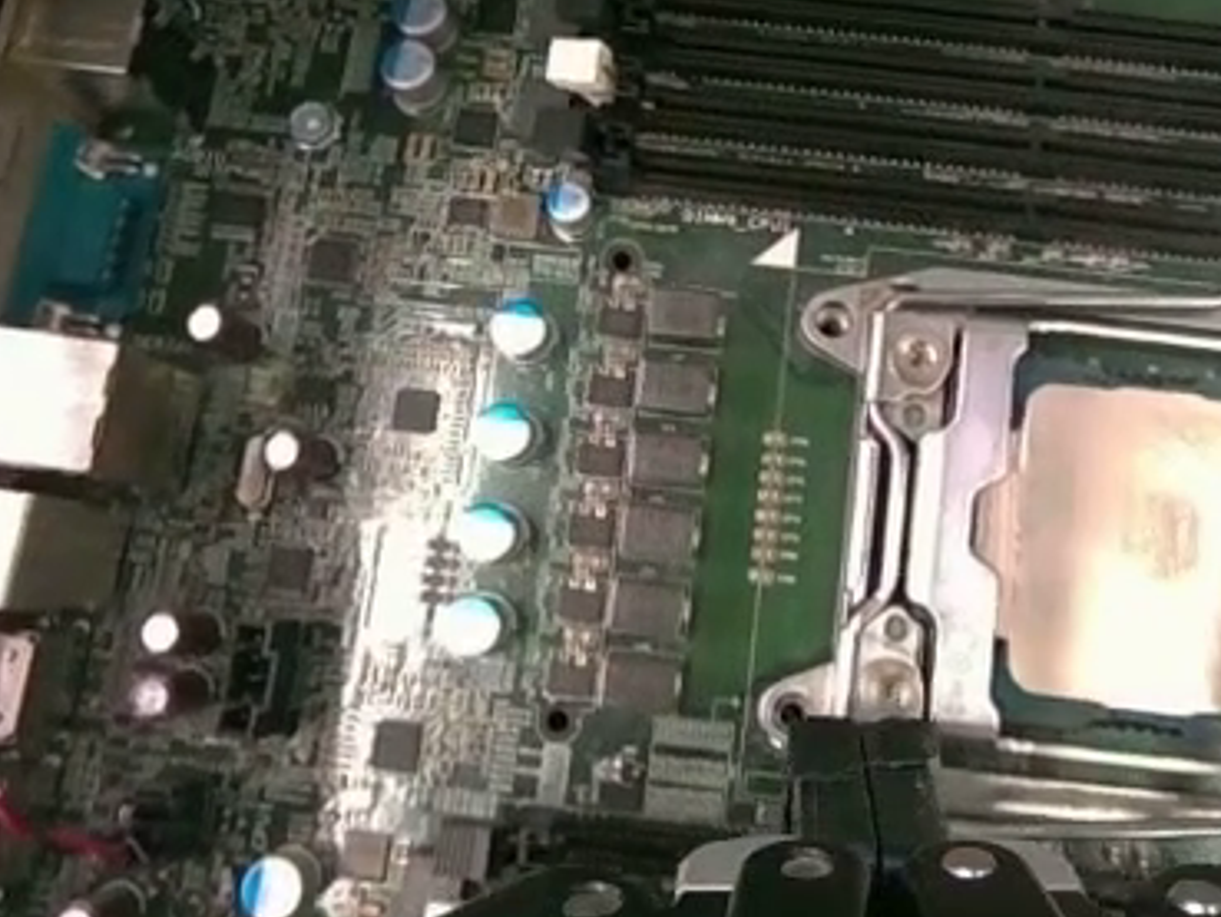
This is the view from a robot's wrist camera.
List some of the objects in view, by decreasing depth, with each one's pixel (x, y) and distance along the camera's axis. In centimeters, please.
1. silver cylindrical capacitor: [411, 74]; 19.4 cm
2. silver cylindrical capacitor: [567, 196]; 19.0 cm
3. silver cylindrical capacitor: [517, 329]; 18.5 cm
4. silver cylindrical capacitor: [501, 432]; 18.1 cm
5. silver cylindrical capacitor: [220, 329]; 18.1 cm
6. silver cylindrical capacitor: [491, 531]; 17.8 cm
7. silver cylindrical capacitor: [286, 451]; 17.7 cm
8. silver cylindrical capacitor: [468, 627]; 17.5 cm
9. silver cylindrical capacitor: [190, 633]; 17.3 cm
10. silver cylindrical capacitor: [153, 693]; 16.9 cm

